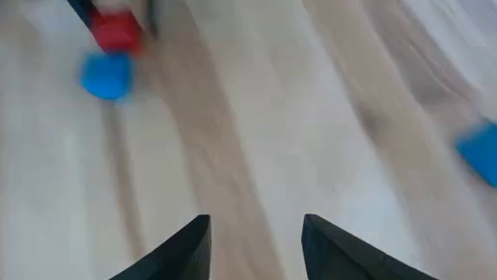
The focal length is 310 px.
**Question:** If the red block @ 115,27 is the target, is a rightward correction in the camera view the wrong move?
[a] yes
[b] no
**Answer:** [a]

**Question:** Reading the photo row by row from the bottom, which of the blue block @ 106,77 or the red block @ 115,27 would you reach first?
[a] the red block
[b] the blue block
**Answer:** [b]

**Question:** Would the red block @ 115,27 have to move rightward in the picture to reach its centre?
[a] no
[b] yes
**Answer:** [b]

